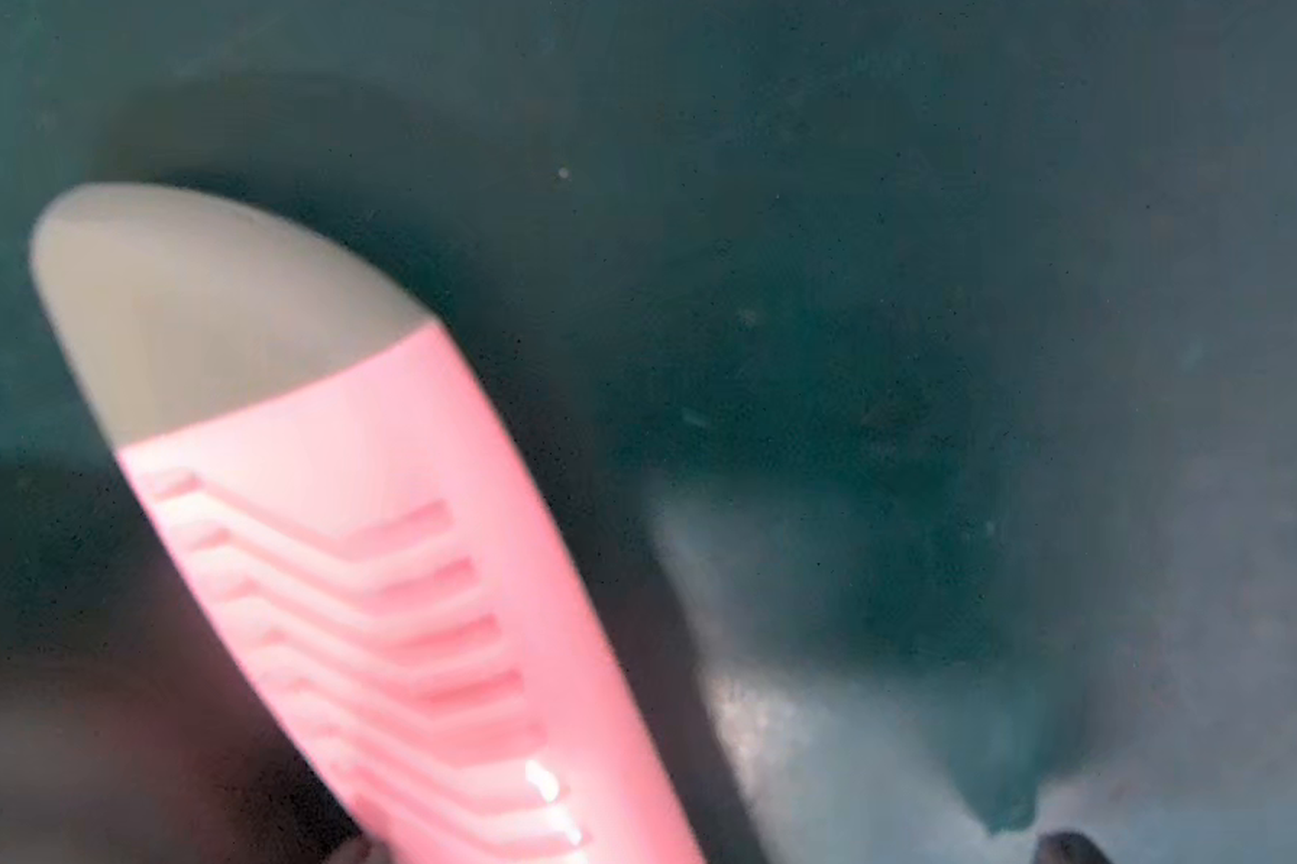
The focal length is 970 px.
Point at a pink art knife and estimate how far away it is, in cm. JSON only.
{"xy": [387, 595], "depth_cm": 8.2}
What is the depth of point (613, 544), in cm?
9.9
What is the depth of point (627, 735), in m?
0.09
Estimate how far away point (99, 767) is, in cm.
8.8
